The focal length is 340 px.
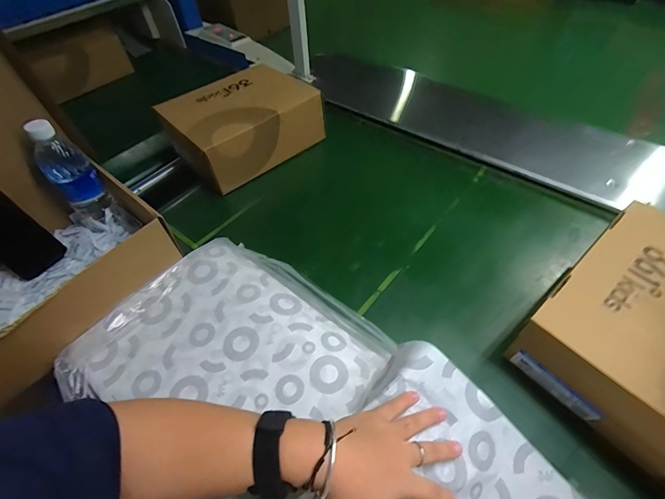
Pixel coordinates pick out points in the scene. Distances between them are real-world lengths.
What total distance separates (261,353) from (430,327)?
10.20 inches

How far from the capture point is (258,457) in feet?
0.874

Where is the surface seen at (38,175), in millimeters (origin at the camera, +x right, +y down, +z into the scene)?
(-451, -113, 521)

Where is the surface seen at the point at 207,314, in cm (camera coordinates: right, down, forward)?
(-17.7, 9.3, 48.1)

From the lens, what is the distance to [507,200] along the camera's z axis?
2.160 feet

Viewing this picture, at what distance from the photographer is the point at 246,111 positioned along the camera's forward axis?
67.5 cm

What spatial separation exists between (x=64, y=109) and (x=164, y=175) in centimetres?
36.4

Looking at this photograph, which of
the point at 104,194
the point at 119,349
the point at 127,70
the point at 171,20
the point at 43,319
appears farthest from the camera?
the point at 171,20

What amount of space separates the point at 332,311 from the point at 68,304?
13.33 inches

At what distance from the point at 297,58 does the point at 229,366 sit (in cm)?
74.3

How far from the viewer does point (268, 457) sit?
268 millimetres

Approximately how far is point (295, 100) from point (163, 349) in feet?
1.723

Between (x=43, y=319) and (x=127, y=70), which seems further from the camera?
(x=127, y=70)

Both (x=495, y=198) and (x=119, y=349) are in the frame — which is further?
(x=495, y=198)

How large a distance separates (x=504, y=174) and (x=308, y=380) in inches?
22.16

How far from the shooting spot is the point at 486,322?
0.519m

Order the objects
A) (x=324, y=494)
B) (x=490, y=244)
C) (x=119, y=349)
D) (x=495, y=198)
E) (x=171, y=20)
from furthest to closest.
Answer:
1. (x=171, y=20)
2. (x=495, y=198)
3. (x=490, y=244)
4. (x=119, y=349)
5. (x=324, y=494)

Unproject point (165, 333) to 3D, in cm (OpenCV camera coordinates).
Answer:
(-22.8, 11.4, 46.4)

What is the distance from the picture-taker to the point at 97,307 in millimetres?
449

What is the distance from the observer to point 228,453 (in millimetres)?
261

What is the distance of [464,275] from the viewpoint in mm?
570

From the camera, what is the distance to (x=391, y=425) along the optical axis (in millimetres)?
320

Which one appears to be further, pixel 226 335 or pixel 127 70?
pixel 127 70
